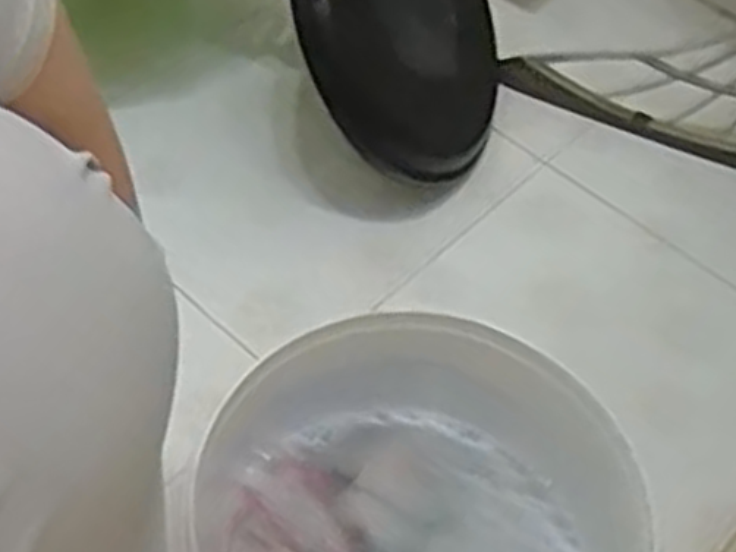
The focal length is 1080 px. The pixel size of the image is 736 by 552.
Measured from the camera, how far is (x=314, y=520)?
63.5cm

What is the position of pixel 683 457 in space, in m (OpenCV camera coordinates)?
(0.210, 0.121, 0.735)

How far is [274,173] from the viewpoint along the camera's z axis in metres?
0.896

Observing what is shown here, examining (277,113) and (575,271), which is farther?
(277,113)

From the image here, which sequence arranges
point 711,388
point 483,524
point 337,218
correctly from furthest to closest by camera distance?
point 337,218
point 711,388
point 483,524

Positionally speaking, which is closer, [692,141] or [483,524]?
[483,524]

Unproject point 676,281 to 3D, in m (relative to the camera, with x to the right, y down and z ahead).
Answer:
(0.237, 0.004, 0.841)

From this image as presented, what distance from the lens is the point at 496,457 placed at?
669 millimetres

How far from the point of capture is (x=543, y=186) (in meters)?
0.887

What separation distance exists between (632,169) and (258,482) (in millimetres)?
447

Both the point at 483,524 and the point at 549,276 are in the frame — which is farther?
the point at 549,276

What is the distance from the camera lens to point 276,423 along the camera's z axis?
66.7 centimetres

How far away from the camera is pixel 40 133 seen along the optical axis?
292 mm

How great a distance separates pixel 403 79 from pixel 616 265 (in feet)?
0.721

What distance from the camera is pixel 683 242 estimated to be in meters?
0.863

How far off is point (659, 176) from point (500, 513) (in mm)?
381

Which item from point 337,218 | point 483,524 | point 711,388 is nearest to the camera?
point 483,524

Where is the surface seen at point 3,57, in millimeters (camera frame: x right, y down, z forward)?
(-101, -61, 293)

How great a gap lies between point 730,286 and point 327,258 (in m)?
0.311

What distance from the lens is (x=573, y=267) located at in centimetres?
83.6

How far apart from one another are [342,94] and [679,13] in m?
0.499

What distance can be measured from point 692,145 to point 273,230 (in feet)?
1.193

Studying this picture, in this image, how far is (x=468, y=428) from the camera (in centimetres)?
67.7
